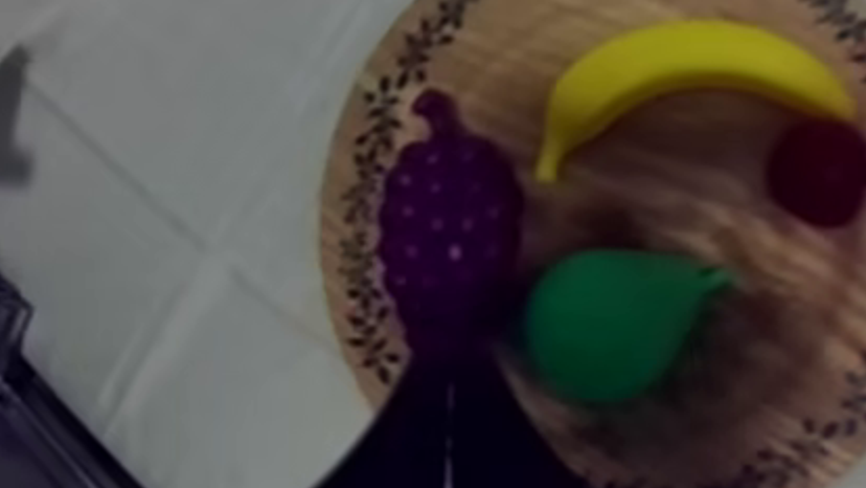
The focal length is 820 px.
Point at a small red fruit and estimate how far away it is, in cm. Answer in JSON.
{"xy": [818, 168], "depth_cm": 31.1}
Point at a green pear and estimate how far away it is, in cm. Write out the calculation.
Location: (611, 323)
Edges: (556, 391), (654, 252)
Size in pixels = sqrt((654 - 556)^2 + (391 - 252)^2) = 170 px
Real size ≈ 7.0 cm
Distance = focal length * real size / size in pixels = 820 * 7.0 / 170 = 33.8 cm
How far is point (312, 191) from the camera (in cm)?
42.3
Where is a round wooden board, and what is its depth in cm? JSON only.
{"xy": [400, 68], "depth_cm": 41.1}
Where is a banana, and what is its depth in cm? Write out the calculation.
Location: (687, 78)
Edges: (545, 115), (817, 58)
Size in pixels = sqrt((817 - 545)^2 + (115 - 58)^2) = 278 px
Real size ≈ 12.5 cm
Distance = focal length * real size / size in pixels = 820 * 12.5 / 278 = 36.9 cm
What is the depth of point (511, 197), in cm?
35.5
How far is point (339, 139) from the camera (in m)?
0.414
